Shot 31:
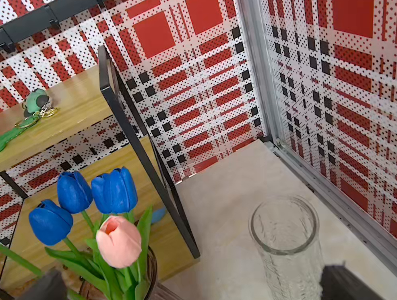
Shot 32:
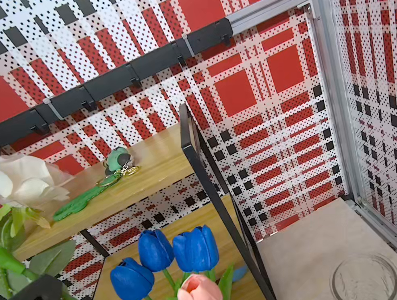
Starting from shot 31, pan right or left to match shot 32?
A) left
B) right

A)

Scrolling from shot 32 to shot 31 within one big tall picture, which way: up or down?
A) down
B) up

A)

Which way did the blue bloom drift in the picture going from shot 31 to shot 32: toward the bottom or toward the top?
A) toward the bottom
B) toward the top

A)

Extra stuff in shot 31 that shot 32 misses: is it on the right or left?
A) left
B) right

B)

